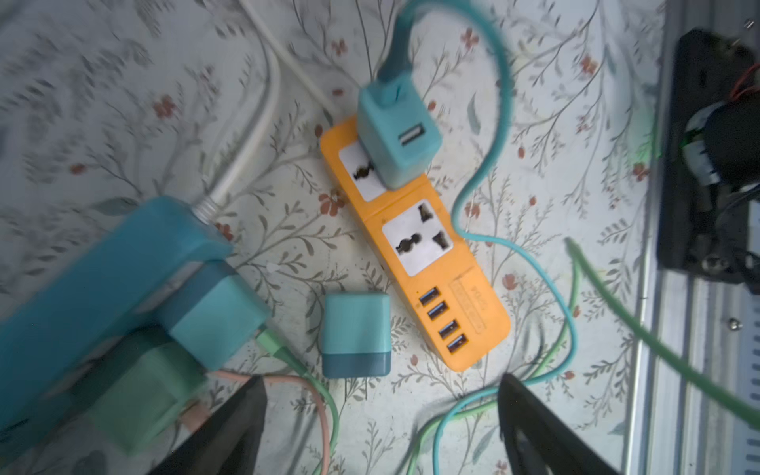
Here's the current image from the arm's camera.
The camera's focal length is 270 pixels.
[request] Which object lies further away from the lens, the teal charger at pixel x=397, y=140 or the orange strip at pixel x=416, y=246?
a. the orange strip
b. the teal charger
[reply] a
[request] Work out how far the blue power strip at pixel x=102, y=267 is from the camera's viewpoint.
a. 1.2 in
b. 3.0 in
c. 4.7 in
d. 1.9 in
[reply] c
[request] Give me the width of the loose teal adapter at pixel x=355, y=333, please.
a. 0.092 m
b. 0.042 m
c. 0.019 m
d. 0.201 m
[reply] b
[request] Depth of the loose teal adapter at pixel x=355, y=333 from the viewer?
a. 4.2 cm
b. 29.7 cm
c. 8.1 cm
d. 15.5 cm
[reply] d
